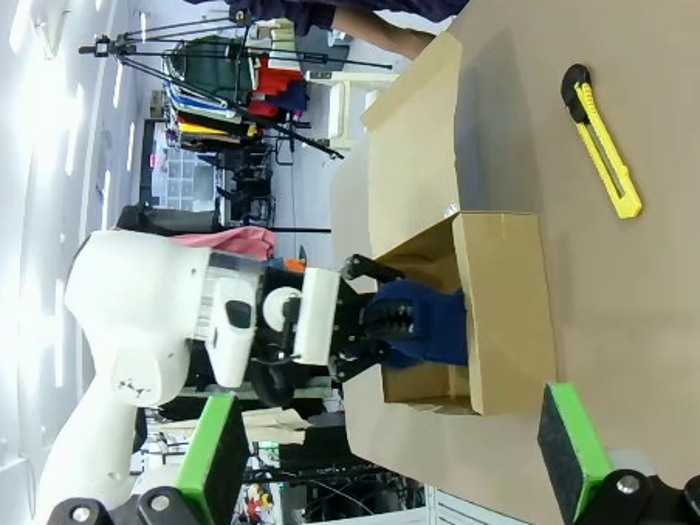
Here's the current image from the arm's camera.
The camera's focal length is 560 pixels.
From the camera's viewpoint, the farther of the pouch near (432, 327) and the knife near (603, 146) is the pouch.
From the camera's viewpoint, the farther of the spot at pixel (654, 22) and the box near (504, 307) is the box near (504, 307).
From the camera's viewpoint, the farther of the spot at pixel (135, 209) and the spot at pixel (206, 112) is the spot at pixel (206, 112).
